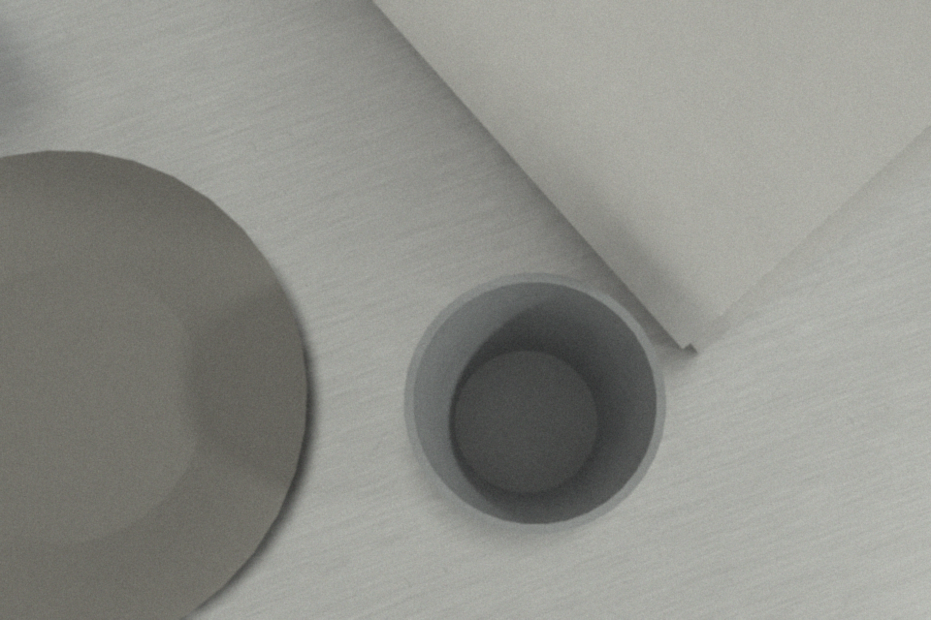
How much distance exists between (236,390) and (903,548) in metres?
0.24

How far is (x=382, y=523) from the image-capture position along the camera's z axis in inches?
23.27

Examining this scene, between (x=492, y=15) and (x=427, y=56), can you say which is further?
(x=427, y=56)

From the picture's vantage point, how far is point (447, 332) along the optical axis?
527 millimetres

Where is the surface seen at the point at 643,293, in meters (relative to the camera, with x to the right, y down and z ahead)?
(0.063, -0.006, 0.586)

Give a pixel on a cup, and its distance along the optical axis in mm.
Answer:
[534,403], 593 mm

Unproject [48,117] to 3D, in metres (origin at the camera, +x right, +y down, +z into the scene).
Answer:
(-0.154, -0.071, 0.612)

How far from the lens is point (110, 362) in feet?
1.95

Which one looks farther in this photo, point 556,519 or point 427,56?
point 427,56

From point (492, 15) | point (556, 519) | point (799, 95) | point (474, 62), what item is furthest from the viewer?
point (474, 62)

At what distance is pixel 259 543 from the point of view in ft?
1.94

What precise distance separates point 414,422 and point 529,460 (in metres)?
0.09

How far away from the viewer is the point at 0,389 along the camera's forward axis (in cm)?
59.4

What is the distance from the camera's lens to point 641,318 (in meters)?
0.60

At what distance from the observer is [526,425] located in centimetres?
59.2

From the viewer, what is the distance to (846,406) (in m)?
0.60

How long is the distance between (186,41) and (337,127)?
0.07 m

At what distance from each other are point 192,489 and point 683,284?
19.1 cm
